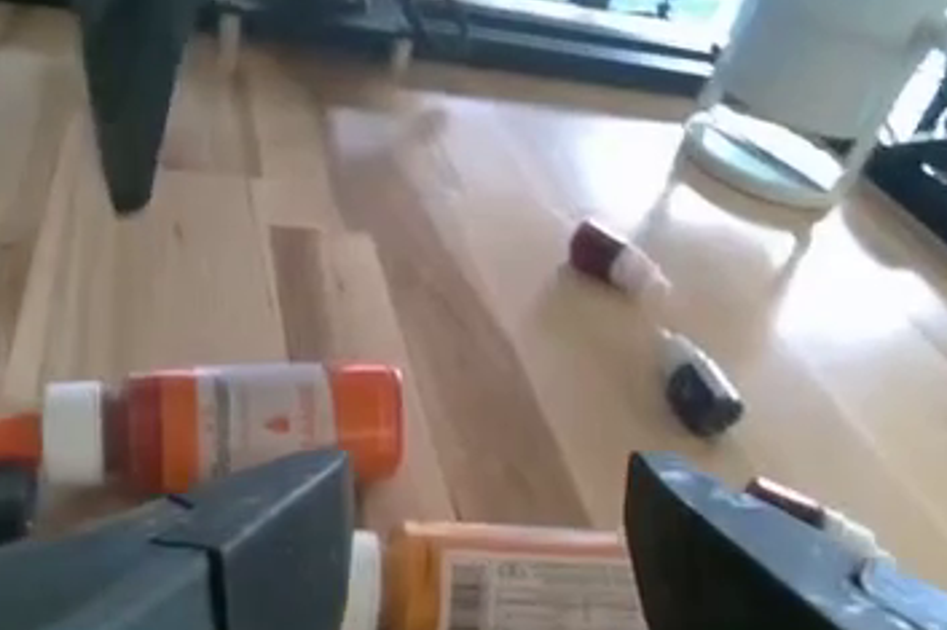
how far in front of the tool tip is the yellow-labelled bottle @ (524,599), along the approach
Report lengths in meters. Round it.
Answer:
0.07
Before grasping the yellow-labelled bottle @ (524,599), what lateral and vertical alignment move is needed? Report lengths in meters. Round it.
Answer:
0.01 right and 0.07 down
